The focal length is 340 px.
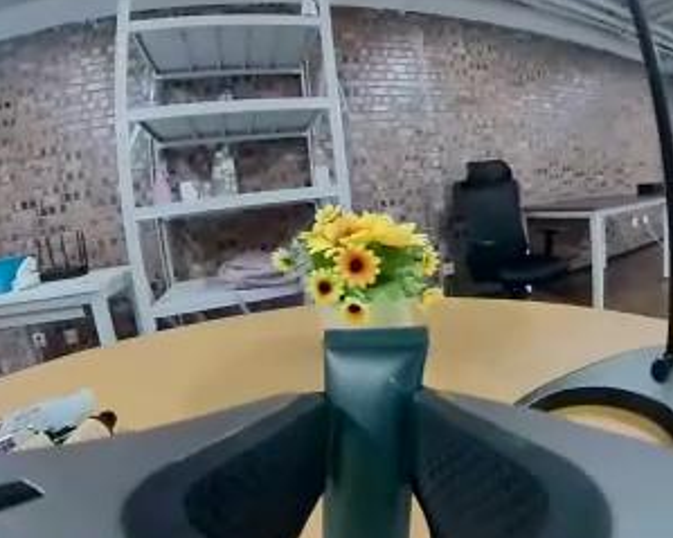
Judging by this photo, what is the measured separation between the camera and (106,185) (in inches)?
74.36

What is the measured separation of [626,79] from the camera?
2.734m

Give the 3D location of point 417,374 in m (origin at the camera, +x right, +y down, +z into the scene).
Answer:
(0.025, 0.033, 0.103)

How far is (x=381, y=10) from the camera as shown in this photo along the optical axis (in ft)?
6.849

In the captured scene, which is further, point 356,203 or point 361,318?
point 356,203

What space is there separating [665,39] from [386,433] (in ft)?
17.237

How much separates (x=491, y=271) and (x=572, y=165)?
1.793m

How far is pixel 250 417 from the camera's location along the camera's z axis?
8.7cm

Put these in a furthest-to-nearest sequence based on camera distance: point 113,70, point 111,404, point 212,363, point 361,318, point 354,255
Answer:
point 113,70 → point 212,363 → point 111,404 → point 361,318 → point 354,255

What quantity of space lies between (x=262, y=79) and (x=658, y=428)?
92.95 inches

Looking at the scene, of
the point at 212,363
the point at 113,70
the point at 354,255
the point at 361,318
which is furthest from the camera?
the point at 113,70

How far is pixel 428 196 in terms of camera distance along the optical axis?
7.746ft

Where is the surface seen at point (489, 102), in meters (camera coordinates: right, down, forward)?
(1.233, -1.348, 2.374)

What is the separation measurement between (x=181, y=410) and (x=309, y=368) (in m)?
0.149

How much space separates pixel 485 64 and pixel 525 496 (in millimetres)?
3087

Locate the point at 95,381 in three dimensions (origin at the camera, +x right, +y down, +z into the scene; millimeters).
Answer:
(-329, 159, 418)

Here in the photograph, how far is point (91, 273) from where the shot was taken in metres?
1.639

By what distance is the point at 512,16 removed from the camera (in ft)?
7.461

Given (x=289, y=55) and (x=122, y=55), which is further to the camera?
(x=289, y=55)

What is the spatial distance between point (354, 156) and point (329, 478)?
7.421ft

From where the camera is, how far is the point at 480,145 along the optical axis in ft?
7.884

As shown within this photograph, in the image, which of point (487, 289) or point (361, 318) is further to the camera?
point (487, 289)

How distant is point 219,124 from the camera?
1654mm
